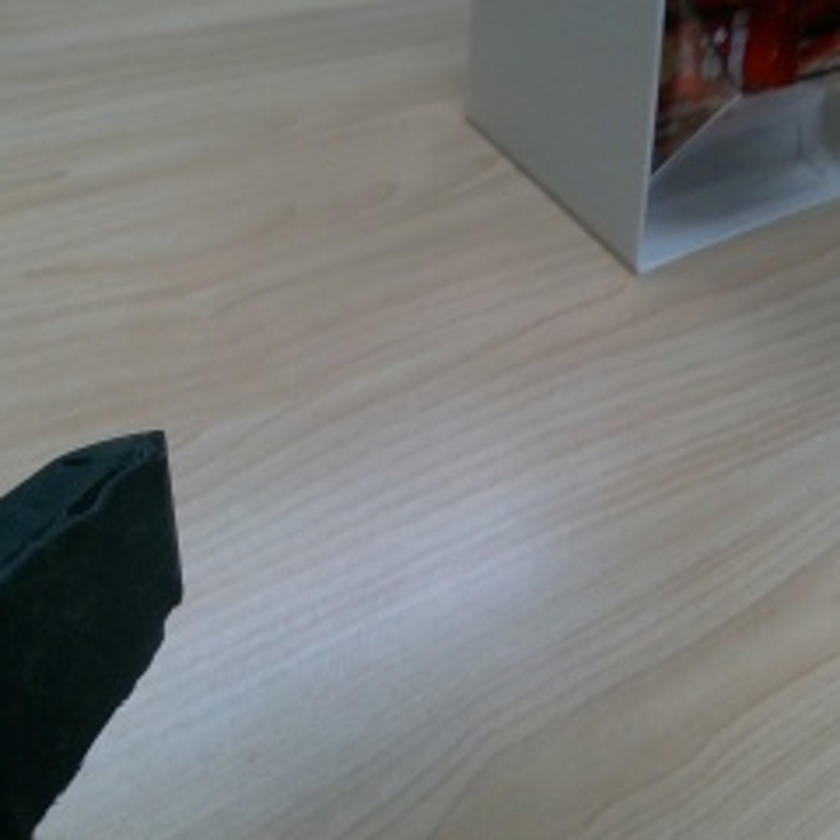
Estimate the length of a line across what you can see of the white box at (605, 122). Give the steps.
True size ≈ 16.7 cm
Endpoints: (471, 80), (839, 195)
Apparent size = √((839 - 471)² + (195 - 80)²) = 386 px
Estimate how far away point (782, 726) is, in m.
0.183
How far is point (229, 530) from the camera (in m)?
0.207
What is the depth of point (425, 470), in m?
0.224
